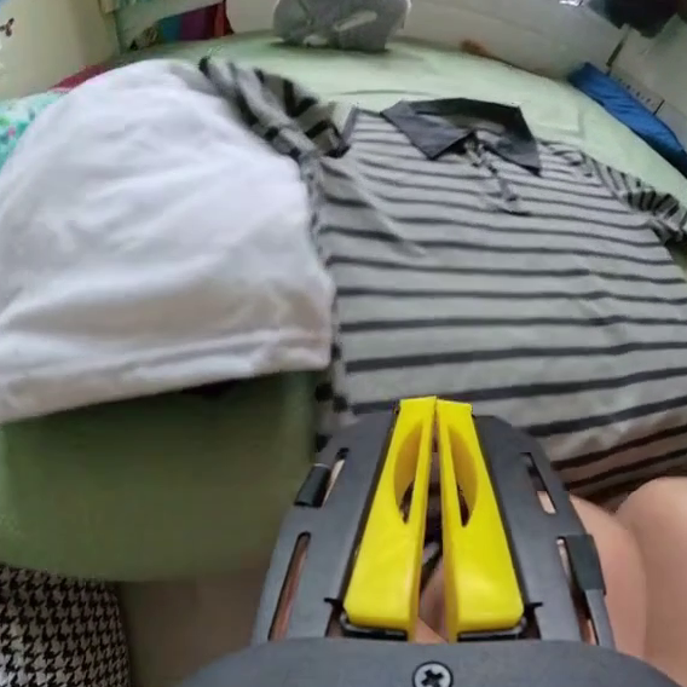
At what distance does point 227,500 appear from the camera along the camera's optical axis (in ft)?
0.856

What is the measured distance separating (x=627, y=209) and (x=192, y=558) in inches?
31.11

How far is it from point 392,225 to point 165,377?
0.285 meters

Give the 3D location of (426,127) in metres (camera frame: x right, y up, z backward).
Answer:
(0.115, 0.377, -0.526)

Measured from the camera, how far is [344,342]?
0.312 meters

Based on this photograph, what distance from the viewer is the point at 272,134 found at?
354 mm

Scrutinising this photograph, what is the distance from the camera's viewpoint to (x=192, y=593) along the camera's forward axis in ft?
1.989

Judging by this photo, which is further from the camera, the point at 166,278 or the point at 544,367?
the point at 544,367

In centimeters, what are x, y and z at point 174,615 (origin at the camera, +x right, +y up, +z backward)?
(-43.5, -56.2, -57.8)

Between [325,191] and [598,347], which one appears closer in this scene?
[598,347]

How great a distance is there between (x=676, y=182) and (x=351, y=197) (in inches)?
45.70

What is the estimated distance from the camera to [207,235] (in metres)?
0.235

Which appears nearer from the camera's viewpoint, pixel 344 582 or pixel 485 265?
pixel 344 582

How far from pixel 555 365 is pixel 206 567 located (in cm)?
39.4

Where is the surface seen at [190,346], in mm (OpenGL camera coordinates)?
(-102, 2, -222)

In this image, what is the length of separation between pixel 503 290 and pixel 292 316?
238 millimetres

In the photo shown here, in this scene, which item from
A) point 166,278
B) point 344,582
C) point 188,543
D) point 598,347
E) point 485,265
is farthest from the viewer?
point 485,265

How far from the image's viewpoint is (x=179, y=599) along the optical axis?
599 mm

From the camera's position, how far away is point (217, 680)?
40 mm

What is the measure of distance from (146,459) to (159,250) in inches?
6.46

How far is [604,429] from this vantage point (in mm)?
268

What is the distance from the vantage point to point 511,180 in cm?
46.9

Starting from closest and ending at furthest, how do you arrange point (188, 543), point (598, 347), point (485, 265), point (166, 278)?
point (166, 278)
point (188, 543)
point (598, 347)
point (485, 265)
